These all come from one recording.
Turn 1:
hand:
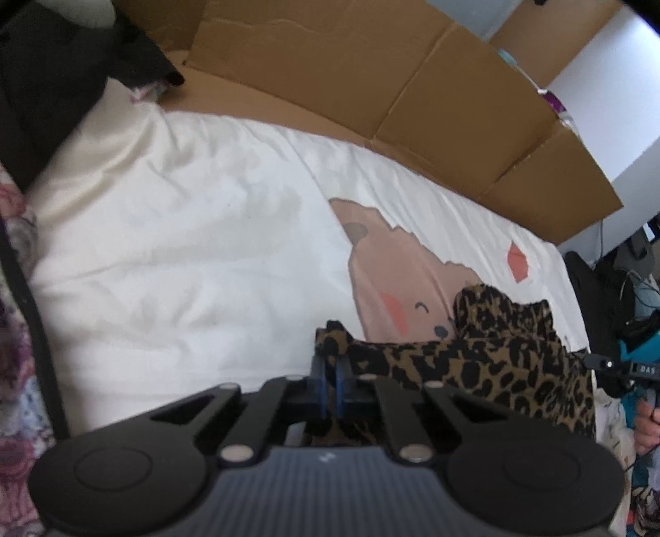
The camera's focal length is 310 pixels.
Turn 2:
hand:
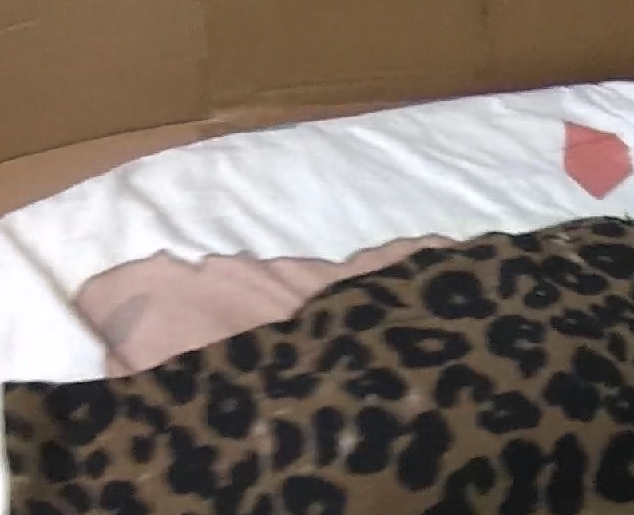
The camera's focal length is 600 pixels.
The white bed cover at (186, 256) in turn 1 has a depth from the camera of 156 millimeters.
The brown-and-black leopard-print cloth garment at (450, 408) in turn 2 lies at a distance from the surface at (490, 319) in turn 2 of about 37 millimeters.
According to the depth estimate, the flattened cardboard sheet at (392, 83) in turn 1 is 300 millimeters from the camera.
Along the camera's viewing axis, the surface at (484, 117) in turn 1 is 308 millimeters out.
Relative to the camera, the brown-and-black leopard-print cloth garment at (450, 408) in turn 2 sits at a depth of 166 millimeters.
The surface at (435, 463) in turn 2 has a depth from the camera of 155 millimeters.
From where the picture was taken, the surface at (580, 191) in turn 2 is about 303 millimeters away.
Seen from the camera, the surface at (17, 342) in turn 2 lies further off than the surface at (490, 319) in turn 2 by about 50 millimeters.
